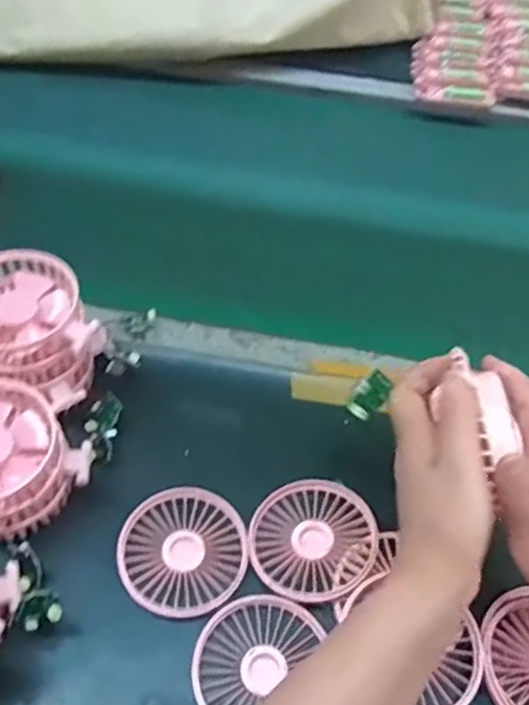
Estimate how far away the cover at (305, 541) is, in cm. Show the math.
Edges: (248, 541), (378, 541)
Physical span ≈ 9.2 cm
Apparent span = 378 - 248 = 130 px
Focal length ≈ 670 px
Depth = focal length * physical span / apparent span = 670 * 9.2 / 130 = 47.4 cm
